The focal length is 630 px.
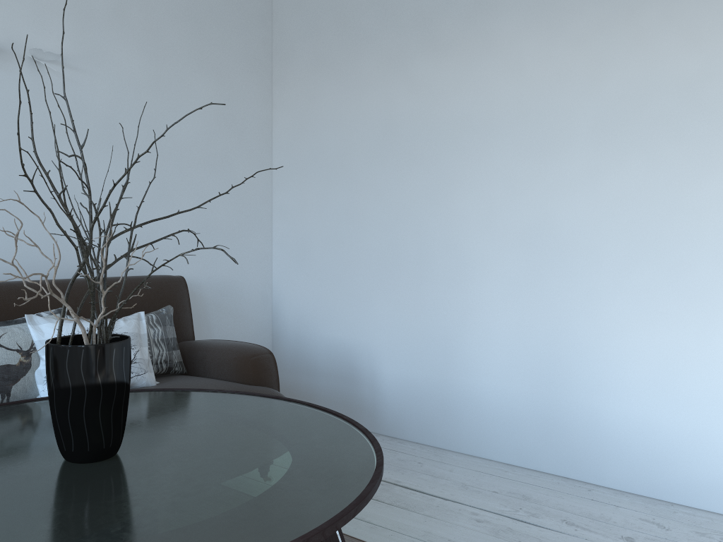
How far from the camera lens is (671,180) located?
2.37 meters

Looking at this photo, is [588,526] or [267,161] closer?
[588,526]

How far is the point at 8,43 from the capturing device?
2453mm

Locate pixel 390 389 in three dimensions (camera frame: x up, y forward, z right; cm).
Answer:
(-55, 320, 15)

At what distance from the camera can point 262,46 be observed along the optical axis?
352 centimetres

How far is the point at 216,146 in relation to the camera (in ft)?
10.8

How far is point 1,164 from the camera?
245 cm

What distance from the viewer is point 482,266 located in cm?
286

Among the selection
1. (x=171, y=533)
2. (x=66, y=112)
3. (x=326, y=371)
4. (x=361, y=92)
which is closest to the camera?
(x=171, y=533)

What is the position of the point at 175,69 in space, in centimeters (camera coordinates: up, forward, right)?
(105, 307, -91)

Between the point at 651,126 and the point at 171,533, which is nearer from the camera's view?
the point at 171,533

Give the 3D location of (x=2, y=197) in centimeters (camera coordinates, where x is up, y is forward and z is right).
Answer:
(34, 246, -141)

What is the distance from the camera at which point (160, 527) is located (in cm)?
108

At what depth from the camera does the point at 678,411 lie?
240cm

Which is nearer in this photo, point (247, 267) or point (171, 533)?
point (171, 533)

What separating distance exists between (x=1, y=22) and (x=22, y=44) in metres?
0.10

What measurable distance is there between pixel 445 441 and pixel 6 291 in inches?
78.4

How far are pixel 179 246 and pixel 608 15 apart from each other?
2186 mm

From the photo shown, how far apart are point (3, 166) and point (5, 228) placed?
0.24m

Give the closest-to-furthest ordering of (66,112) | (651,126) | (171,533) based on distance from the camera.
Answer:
1. (171,533)
2. (651,126)
3. (66,112)

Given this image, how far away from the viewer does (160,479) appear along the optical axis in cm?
130

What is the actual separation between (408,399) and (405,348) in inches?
9.9

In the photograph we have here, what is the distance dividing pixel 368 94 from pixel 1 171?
171 cm
